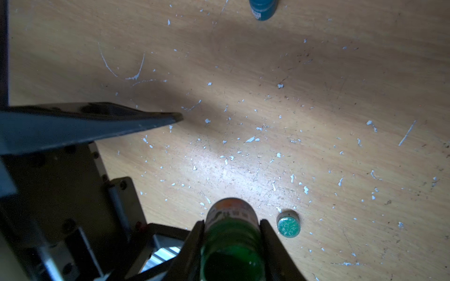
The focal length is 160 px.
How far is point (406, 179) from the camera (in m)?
0.197
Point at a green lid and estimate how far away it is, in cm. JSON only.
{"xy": [288, 224], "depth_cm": 23.3}
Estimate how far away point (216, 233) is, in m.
0.079
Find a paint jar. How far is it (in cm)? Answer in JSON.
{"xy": [232, 252], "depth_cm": 7.1}
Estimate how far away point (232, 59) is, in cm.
22.5
